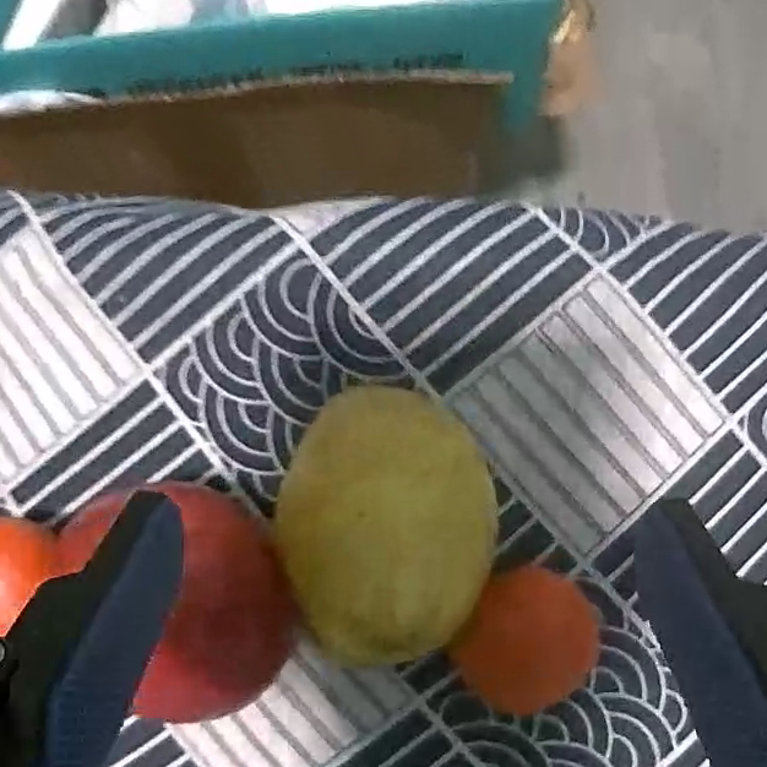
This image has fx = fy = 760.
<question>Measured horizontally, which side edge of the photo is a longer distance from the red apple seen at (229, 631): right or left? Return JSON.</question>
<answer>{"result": "right"}</answer>
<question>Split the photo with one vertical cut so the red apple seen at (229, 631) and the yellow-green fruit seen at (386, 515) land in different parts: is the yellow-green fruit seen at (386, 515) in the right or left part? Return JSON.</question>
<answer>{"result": "right"}</answer>
